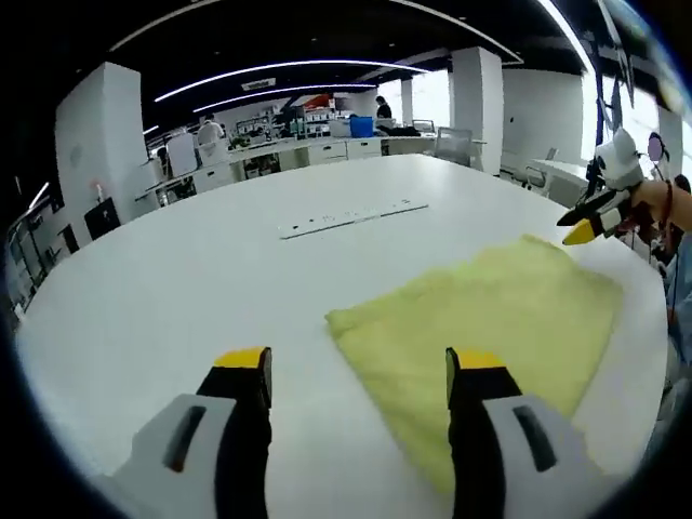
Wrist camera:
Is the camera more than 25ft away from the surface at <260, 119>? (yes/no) No
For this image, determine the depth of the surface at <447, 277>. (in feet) Estimated at 0.8ft.
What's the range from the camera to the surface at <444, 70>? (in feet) It's 13.1ft away.
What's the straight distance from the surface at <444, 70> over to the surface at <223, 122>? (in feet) Approximately 20.6ft.
